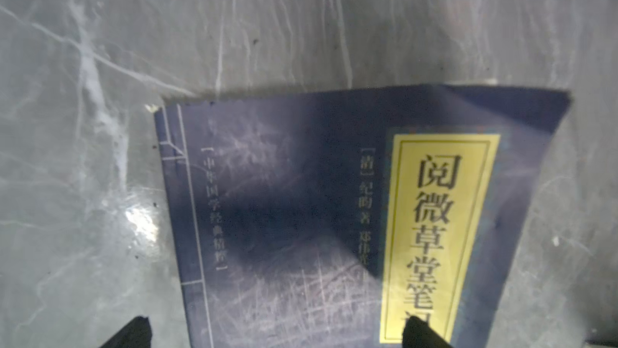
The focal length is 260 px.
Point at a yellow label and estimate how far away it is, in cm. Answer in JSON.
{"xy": [439, 230], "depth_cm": 10.3}
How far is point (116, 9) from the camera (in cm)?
9.9
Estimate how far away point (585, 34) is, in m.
0.126
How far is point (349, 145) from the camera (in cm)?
9.9
